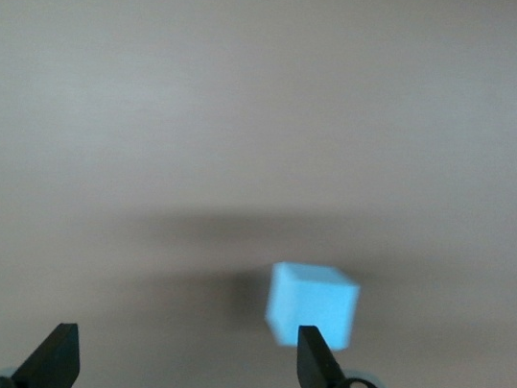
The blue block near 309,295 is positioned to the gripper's right.
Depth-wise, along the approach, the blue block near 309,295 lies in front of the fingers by 14.0 centimeters.
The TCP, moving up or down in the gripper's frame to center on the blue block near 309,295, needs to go 3.6 centimeters down.
